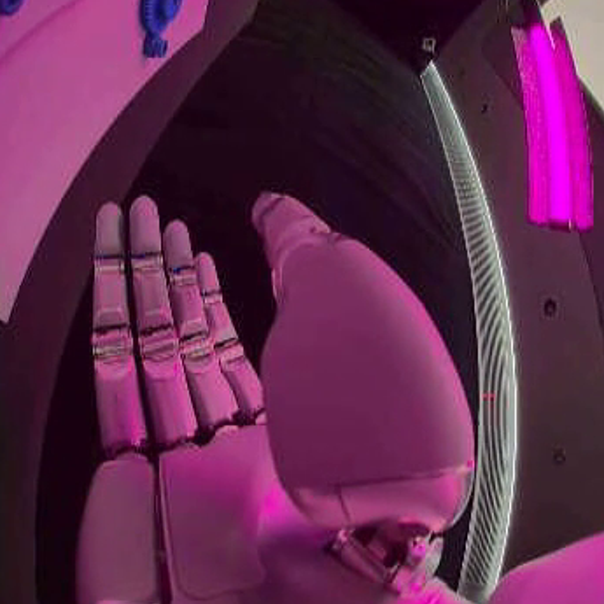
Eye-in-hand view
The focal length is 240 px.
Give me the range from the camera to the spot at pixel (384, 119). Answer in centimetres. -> 114.6 centimetres.
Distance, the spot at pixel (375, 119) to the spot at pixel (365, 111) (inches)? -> 2.8 inches.
